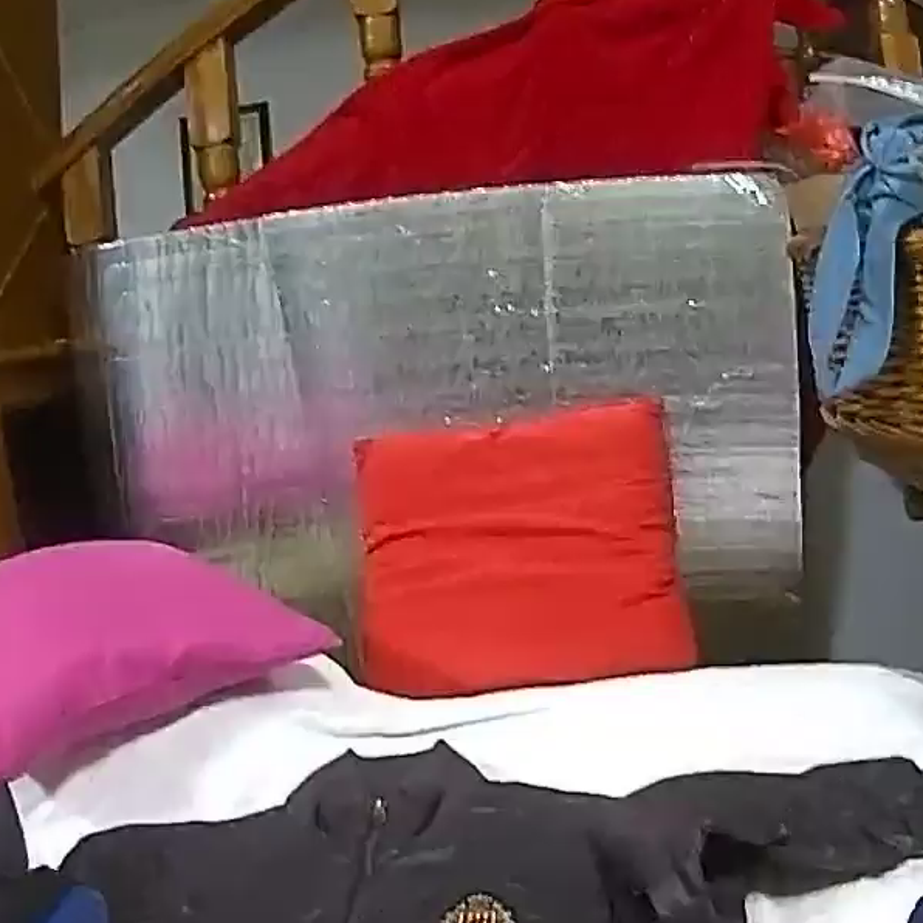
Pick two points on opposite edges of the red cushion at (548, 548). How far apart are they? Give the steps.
True size ≈ 39.3 cm
Edge pixels: (363, 575), (673, 531)
Size in pixels = √((673 − 363)² + (575 − 531)²) = 313 px
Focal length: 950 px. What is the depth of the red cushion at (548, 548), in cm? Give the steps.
Distance = focal length × true size ÷ size in pixels = 950 × 39.3 ÷ 313 = 119.3 cm
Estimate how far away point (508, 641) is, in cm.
110.2
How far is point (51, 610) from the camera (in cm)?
84.3
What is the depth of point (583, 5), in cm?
110.2
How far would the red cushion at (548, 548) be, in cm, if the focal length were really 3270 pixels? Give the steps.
Distance = focal length × true size ÷ size in pixels = 3270 × 39.3 ÷ 313 = 410.6 cm
